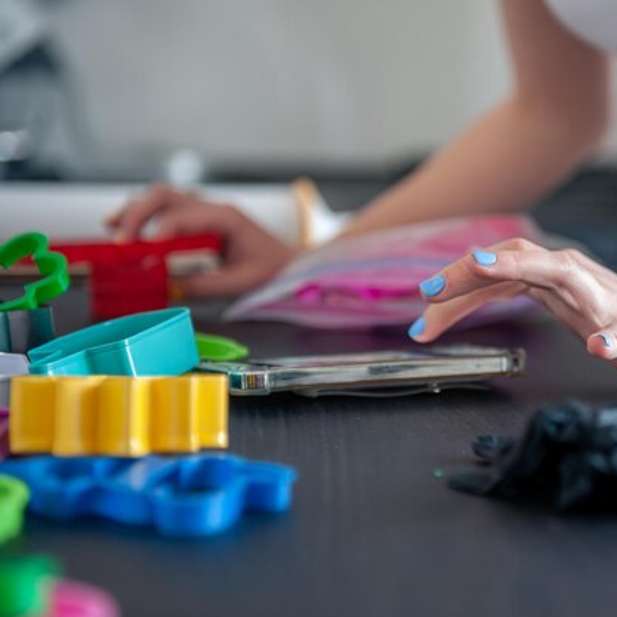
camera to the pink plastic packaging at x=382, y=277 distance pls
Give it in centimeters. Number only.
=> 117.1
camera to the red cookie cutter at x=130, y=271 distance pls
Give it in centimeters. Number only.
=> 119.0
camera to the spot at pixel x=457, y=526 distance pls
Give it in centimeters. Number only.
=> 72.7
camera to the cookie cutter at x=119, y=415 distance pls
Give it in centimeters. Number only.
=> 74.7
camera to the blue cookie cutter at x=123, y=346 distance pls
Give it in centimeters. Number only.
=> 84.2
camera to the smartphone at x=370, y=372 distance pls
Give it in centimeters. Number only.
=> 90.5
